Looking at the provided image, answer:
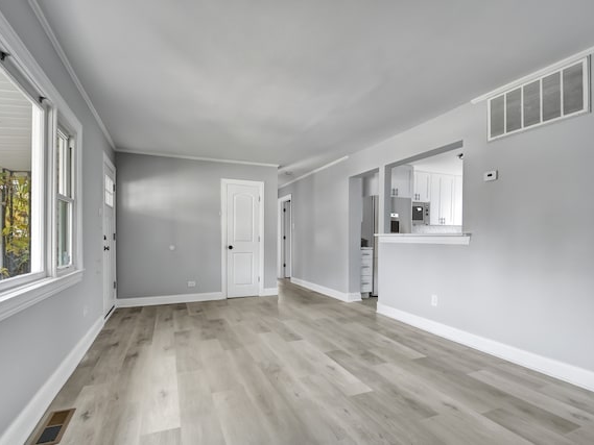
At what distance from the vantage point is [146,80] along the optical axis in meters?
2.76

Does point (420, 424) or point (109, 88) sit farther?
point (109, 88)

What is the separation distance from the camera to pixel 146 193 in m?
5.05

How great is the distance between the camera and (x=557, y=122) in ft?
8.33

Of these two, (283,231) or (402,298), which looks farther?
(283,231)

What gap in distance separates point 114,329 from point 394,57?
162 inches

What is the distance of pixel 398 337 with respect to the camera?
346 centimetres

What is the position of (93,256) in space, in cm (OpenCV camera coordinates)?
(-221, 37, 333)

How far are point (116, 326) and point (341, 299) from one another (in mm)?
3406

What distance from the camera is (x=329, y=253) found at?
229 inches

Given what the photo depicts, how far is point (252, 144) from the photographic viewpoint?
184 inches

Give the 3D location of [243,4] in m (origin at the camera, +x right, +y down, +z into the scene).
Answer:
(-0.32, -1.31, 1.85)

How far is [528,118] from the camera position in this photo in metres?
2.72

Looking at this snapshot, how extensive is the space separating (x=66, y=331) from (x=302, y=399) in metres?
1.93

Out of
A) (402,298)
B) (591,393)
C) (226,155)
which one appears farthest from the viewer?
(226,155)

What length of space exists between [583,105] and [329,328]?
315cm

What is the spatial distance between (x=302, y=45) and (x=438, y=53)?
1049mm

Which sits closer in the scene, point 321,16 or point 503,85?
point 321,16

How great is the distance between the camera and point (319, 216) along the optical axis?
6192mm

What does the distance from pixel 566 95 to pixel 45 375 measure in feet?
14.2

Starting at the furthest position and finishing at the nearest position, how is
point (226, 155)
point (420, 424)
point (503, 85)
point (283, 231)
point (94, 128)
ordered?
point (283, 231), point (226, 155), point (94, 128), point (503, 85), point (420, 424)

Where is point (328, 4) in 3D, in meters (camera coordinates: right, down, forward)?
(0.19, -1.31, 1.85)

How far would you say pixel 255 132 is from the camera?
13.6ft
